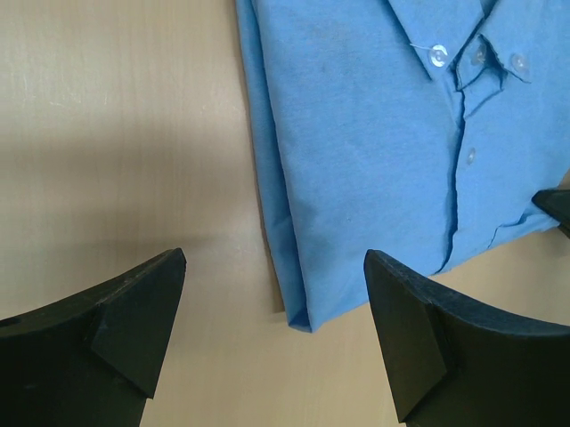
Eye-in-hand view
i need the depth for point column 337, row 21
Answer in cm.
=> 17.6 cm
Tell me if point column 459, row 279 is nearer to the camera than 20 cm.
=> no
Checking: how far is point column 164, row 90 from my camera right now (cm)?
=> 16.5 cm
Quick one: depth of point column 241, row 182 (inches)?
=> 7.6 in
